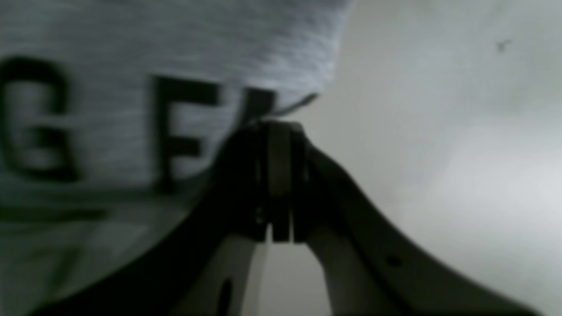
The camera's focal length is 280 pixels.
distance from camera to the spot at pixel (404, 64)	12.1 centimetres
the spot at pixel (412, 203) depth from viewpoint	12.6 centimetres
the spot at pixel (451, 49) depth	12.1 centimetres
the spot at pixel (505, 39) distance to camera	12.2 centimetres
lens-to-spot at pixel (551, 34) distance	12.3 centimetres
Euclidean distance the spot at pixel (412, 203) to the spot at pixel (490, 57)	7.4 centimetres
